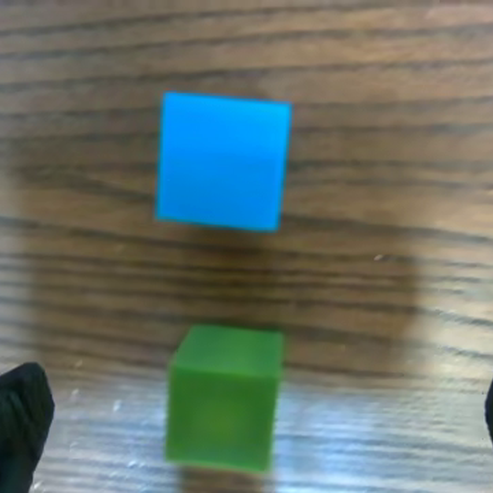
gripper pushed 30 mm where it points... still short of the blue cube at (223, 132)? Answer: No
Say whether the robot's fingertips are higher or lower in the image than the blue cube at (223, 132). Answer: Lower
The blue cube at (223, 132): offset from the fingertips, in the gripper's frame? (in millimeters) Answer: Left by 9 mm, up by 52 mm and forward by 20 mm
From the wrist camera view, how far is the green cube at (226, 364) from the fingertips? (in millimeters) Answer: ~11 mm
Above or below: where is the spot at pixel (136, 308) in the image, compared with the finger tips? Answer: Above
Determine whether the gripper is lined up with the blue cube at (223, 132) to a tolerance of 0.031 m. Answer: No
